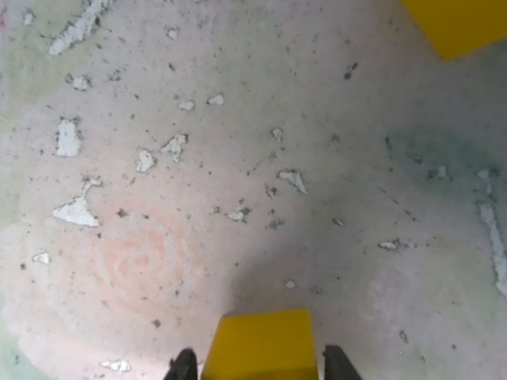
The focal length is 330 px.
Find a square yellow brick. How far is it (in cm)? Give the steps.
Position in the image: (259, 371)
Opposite edges: (201, 379), (316, 366)
Apparent span = √((316 − 201)² + (379 − 366)²) = 116 px
Actual span ≈ 2.9 cm
Depth = focal length × actual span / apparent span = 330 × 2.9 / 116 = 8.2 cm
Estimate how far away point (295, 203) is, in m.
0.109
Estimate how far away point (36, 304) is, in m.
0.122
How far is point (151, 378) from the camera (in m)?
0.121
